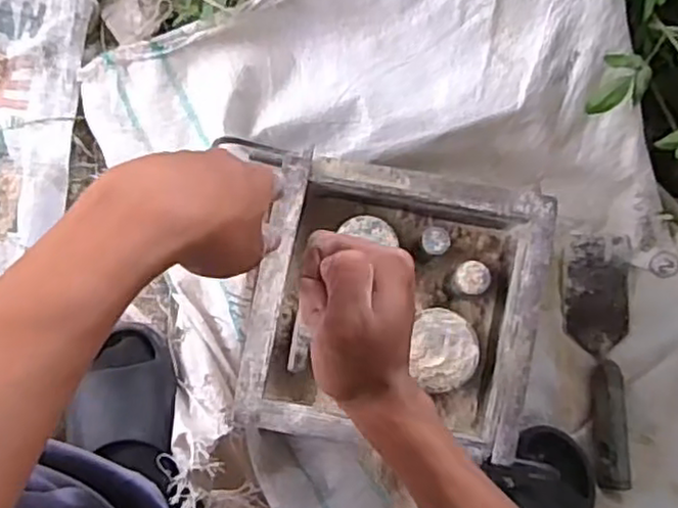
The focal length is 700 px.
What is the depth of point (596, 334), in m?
0.735
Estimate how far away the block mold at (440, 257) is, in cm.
64.1
